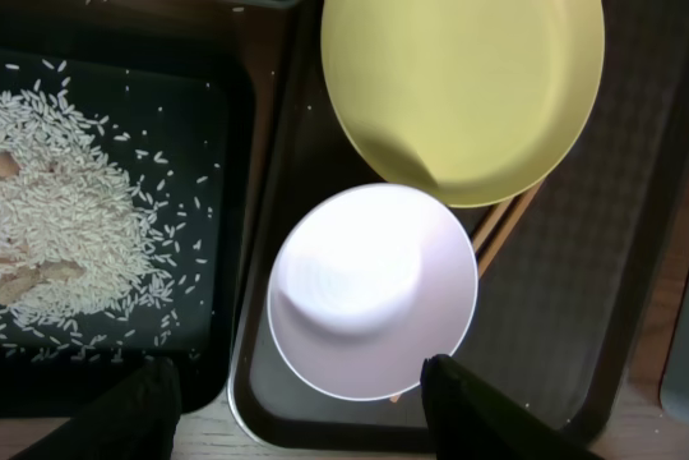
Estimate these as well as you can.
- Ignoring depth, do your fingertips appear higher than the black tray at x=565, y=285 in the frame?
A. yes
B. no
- B. no
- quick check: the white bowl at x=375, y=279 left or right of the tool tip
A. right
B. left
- A. right
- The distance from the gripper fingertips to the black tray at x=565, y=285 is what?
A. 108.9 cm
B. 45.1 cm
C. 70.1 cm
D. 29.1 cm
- D. 29.1 cm
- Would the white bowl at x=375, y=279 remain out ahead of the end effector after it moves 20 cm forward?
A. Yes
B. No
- B. No
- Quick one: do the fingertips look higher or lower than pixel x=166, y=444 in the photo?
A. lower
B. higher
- B. higher
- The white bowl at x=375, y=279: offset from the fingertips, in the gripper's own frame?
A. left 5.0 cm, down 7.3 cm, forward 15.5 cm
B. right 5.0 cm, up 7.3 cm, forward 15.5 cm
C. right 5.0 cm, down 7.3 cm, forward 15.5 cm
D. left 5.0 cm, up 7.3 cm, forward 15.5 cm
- C. right 5.0 cm, down 7.3 cm, forward 15.5 cm
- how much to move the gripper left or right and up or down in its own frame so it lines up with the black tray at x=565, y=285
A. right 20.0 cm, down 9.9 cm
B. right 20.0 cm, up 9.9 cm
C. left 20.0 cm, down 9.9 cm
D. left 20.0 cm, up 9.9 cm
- A. right 20.0 cm, down 9.9 cm
